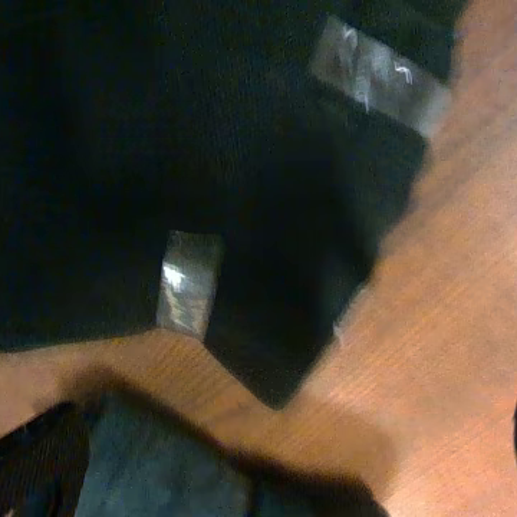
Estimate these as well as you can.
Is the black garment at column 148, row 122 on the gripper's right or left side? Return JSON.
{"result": "left"}
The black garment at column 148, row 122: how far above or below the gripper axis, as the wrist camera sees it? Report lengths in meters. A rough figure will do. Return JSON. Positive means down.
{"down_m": -0.05}
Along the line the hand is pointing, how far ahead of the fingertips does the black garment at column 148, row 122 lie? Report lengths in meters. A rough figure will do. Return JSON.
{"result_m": 0.09}
